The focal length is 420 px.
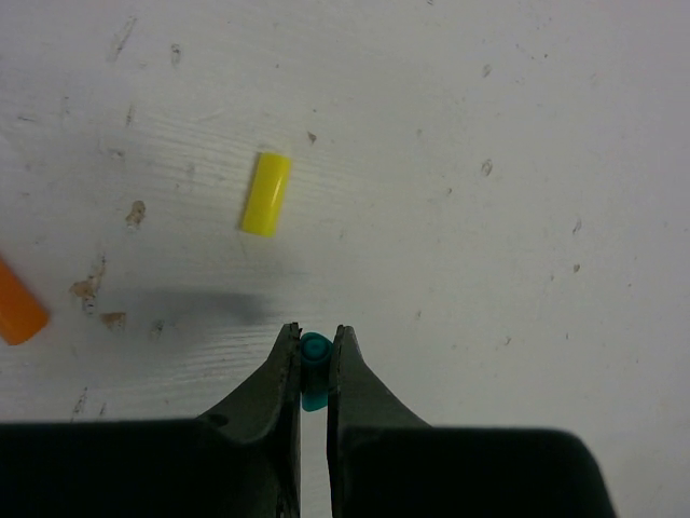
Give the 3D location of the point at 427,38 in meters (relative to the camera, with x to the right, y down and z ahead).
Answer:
(0.033, -0.098, 0.182)

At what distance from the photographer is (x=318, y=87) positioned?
16.3cm

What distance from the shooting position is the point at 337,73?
0.166m

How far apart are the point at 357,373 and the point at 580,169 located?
0.725ft

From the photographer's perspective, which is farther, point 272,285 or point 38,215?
point 272,285

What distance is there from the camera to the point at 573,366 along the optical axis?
292mm

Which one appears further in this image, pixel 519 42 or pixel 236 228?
pixel 519 42

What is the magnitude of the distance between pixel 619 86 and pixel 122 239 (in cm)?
28.4

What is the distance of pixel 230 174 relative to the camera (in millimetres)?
154

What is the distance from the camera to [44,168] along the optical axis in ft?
0.416

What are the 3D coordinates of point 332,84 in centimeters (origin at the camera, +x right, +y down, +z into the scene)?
(-0.8, -7.0, 16.5)

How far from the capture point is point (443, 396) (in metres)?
0.234

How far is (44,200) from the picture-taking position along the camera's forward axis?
128 millimetres

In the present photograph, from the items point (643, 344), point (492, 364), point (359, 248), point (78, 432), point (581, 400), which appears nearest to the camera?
point (78, 432)

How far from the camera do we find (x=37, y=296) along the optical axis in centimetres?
13.3

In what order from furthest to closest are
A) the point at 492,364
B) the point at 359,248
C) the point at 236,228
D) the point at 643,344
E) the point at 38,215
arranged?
the point at 643,344 → the point at 492,364 → the point at 359,248 → the point at 236,228 → the point at 38,215

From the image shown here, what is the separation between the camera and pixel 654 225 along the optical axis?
1.009 feet

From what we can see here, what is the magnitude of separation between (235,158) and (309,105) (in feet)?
0.118

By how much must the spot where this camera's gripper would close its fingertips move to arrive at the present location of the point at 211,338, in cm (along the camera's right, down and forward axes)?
(-4.6, 0.5, 1.5)

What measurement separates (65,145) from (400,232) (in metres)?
0.132

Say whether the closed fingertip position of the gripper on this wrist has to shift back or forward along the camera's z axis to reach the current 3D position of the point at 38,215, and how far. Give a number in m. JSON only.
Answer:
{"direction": "back", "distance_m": 0.020}

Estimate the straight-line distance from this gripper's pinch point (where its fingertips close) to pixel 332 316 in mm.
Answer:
40

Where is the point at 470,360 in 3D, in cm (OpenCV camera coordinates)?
(6.8, 5.6, 23.9)

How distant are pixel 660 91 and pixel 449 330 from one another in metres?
0.219

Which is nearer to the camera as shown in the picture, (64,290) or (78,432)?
(78,432)

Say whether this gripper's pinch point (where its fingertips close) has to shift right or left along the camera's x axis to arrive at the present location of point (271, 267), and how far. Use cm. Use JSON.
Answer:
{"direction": "left", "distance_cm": 2.4}

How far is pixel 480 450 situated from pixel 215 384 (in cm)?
15.4
